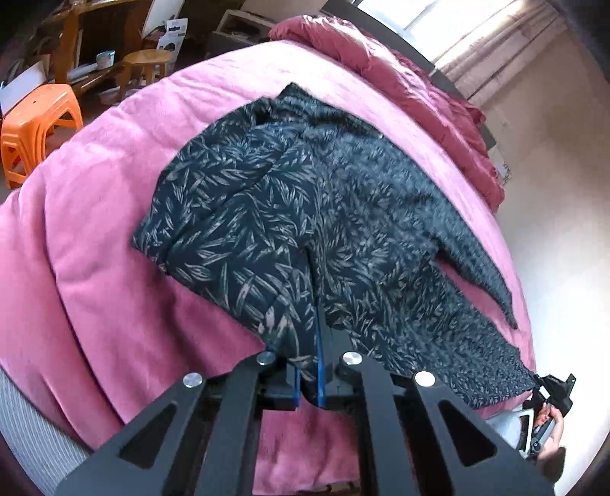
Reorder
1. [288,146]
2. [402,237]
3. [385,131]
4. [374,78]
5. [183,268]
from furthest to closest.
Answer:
[374,78] > [385,131] > [402,237] > [288,146] > [183,268]

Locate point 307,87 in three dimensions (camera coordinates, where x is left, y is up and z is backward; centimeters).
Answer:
(-0.6, 29.7, -33.3)

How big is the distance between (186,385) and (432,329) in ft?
0.791

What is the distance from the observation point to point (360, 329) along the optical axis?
6.30 inches

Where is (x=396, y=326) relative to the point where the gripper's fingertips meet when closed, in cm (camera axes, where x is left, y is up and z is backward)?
(-7.8, -2.4, -5.4)

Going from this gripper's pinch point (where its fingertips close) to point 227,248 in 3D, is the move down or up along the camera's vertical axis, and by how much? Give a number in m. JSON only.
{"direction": "up", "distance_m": 0.039}

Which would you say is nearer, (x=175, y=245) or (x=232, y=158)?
(x=175, y=245)

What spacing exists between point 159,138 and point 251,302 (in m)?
0.159

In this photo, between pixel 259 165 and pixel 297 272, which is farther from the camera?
pixel 259 165

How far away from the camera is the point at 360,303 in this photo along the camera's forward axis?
0.540 feet

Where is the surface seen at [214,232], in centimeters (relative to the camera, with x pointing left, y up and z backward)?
(4.4, 1.2, -10.7)

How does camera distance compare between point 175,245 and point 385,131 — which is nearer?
point 175,245

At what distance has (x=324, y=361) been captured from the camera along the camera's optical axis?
7.9 cm

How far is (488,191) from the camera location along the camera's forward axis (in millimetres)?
1117

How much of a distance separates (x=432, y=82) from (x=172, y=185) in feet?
6.613

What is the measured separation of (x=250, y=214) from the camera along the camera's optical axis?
0.117 metres

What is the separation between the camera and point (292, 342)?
8.7 centimetres

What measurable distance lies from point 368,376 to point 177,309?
101 mm

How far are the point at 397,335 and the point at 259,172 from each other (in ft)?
0.544

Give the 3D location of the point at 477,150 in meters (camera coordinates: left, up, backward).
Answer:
(-1.213, 0.748, -1.188)

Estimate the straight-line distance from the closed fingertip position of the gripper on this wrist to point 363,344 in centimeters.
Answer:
5.8

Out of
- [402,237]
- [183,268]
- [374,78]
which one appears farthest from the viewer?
[374,78]

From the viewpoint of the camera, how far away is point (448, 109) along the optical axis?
111.6cm

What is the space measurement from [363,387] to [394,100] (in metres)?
1.134

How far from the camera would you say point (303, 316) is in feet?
0.306

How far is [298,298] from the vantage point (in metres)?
0.099

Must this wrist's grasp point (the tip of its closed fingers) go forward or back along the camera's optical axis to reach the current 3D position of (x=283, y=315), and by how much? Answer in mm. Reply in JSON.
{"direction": "back", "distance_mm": 37}
